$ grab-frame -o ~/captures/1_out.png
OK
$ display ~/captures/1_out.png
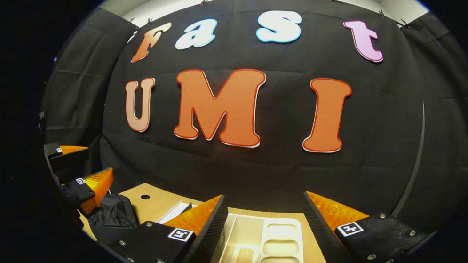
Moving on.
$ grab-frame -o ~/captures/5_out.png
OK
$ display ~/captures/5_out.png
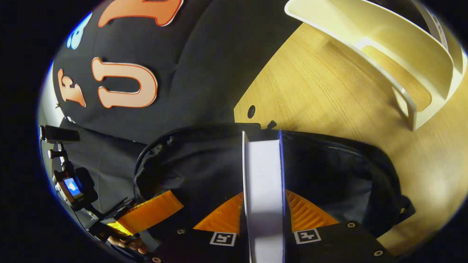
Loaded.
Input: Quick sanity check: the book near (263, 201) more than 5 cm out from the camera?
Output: Yes
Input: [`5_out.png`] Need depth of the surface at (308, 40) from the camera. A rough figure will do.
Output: The camera is 33 cm from the surface at (308, 40).
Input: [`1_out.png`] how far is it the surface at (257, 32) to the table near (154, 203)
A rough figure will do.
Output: That's roughly 102 cm.
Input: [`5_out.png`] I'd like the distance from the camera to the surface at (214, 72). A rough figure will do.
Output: Roughly 53 cm from the viewpoint.
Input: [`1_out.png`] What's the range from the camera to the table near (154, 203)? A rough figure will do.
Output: The depth is 61 cm.
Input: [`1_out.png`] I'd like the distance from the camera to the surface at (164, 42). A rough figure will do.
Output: About 66 cm from the camera.
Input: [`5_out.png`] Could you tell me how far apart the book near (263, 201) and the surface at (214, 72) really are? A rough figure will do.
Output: Best guess: 54 cm.
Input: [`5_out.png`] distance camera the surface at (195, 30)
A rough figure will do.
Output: 35 cm or so.
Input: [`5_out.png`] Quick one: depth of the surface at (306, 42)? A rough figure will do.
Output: 34 cm from the camera.
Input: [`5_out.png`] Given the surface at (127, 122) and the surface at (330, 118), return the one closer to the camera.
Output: Should be the surface at (330, 118).
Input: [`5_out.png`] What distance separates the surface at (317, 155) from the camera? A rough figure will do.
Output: 23 cm from the camera.
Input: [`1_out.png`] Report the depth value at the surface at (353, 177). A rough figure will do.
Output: The camera is 48 cm from the surface at (353, 177).
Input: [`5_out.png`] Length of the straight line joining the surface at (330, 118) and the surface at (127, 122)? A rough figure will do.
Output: ~87 cm
